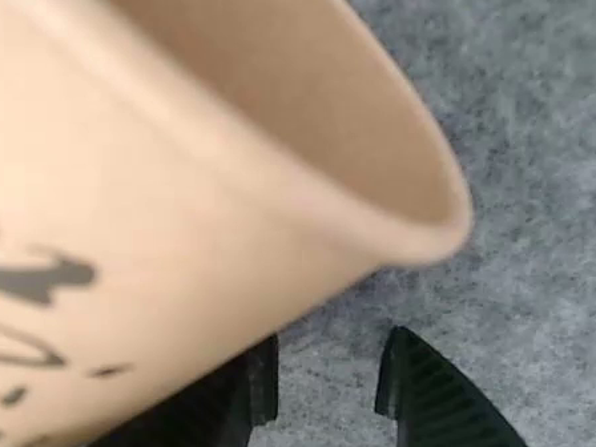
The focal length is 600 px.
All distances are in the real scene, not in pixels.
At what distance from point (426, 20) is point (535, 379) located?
79 millimetres

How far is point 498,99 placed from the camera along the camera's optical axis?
11.0 cm

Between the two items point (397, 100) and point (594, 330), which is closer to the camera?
point (397, 100)

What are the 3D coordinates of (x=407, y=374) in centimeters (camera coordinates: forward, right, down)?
(11.1, 2.1, 2.8)

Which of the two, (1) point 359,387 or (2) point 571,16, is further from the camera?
(1) point 359,387

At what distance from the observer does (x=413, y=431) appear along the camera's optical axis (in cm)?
9.6

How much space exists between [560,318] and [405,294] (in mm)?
33

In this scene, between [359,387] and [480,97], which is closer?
[480,97]

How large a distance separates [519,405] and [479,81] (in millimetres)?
72

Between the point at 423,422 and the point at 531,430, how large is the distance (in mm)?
50

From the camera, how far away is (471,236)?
0.390 feet

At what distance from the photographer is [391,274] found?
4.80 inches

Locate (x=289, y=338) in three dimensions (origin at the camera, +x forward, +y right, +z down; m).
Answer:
(0.127, -0.002, 0.025)

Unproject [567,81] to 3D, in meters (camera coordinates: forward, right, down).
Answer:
(0.109, 0.049, -0.026)

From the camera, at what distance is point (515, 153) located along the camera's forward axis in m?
0.113

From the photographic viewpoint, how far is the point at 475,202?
0.117 m

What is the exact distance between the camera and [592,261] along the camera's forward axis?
0.120m

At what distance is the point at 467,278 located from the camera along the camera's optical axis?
122 mm

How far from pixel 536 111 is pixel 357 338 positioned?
0.057 m

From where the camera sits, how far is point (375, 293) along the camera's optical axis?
4.85 inches
